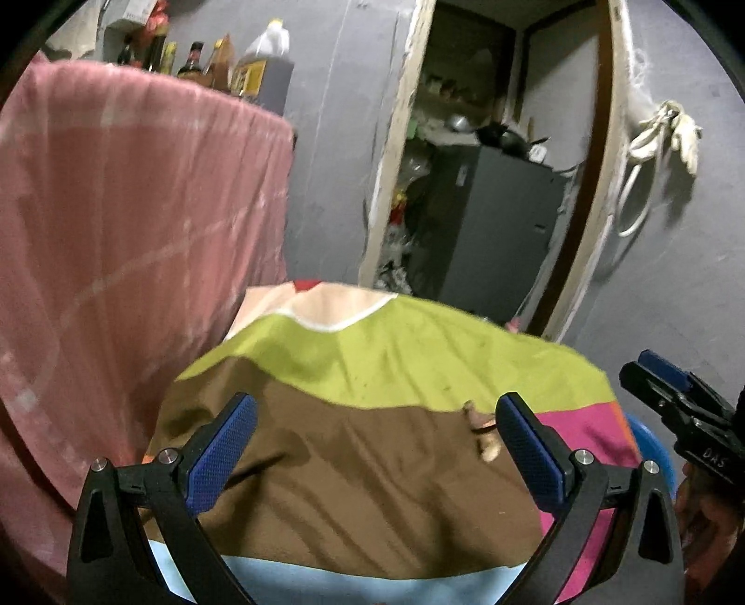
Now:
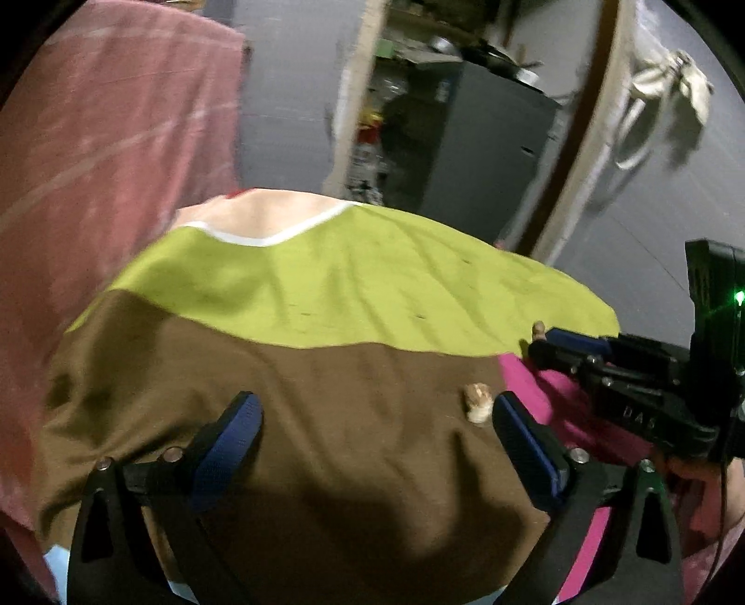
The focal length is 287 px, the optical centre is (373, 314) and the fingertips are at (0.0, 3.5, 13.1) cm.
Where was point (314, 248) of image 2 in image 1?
[368, 333]
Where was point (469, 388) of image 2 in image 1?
[482, 437]
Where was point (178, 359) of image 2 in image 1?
[280, 411]
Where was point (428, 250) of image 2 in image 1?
[452, 335]
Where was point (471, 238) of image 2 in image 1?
[486, 324]
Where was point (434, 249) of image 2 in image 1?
[457, 335]
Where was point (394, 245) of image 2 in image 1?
[426, 332]
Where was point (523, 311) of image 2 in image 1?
[525, 381]
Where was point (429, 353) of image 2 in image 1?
[453, 413]
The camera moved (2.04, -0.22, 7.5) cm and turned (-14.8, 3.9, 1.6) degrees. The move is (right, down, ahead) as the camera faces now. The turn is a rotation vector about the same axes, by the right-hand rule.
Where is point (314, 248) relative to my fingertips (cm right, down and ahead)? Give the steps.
In image 1: (368, 333)
Lens distortion: small
Without the rotation = (368, 333) rotated by (14.8, -3.9, -1.6) degrees = (348, 258)
Parallax in x = 348 - 314 = 34 px
Pixels from centre = 348 - 373 = -25 px
Depth = (focal length × move right - pixels from centre × move ahead) / parallax = (287 × 2.04 - (-25) × 7.5) / 34 = (585.48 - (-187.5)) / 34 = 772.98 / 34 = 22.7 cm
Right of the camera ≈ -4.8 cm
Down from the camera ≈ -5.4 cm
Offset = (right, down, depth) - fingertips = (-4.8, -5.4, 22.7) - (0.0, 3.5, 13.1) = (-4.8, -8.9, 9.6) cm
Would closing now pinch that exact spot? no
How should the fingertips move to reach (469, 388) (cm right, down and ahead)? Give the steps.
In image 1: (482, 437)
Lens distortion: too large to triangulate
Depth ≈ 16.1 cm
Right of the camera ≈ 5.7 cm
Down from the camera ≈ 4.5 cm
Offset = (right, down, depth) - fingertips = (5.7, 4.5, 16.1) - (0.0, 3.5, 13.1) = (5.7, 1.0, 3.0) cm
Would closing now pinch that exact spot? no
